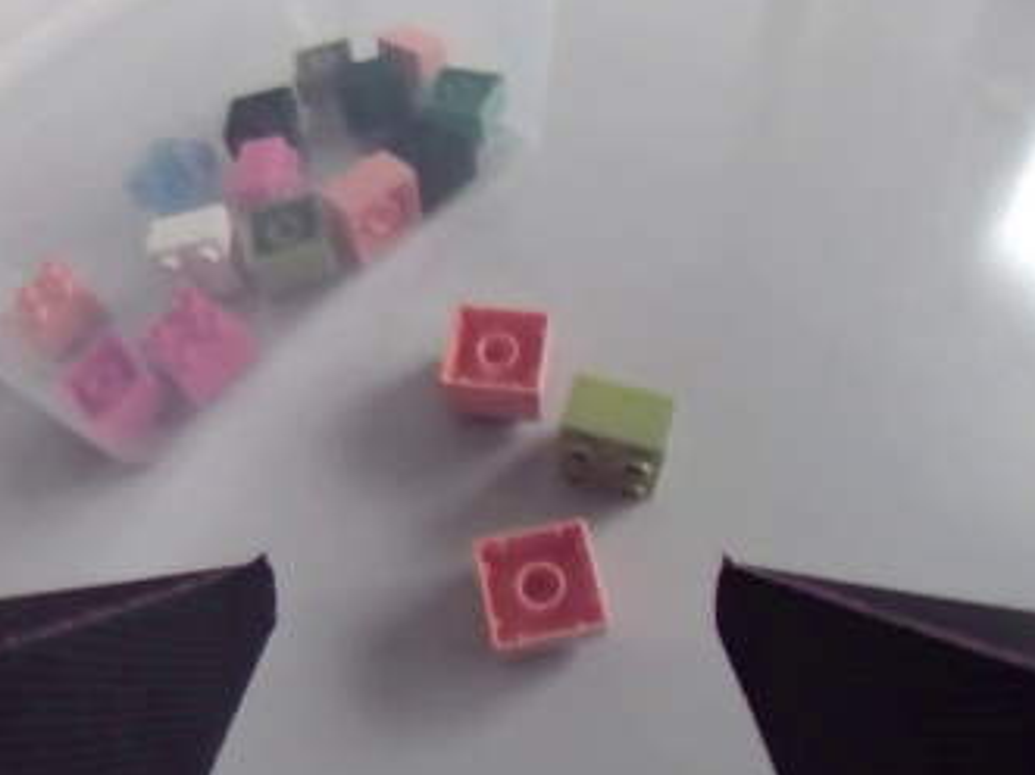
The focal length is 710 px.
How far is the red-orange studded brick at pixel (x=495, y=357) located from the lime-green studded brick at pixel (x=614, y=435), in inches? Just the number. 2.2
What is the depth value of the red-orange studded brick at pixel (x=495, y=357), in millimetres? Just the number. 234
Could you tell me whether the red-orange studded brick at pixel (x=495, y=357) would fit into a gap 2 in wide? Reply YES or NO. YES
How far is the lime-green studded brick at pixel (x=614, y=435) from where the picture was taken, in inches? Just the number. 7.8
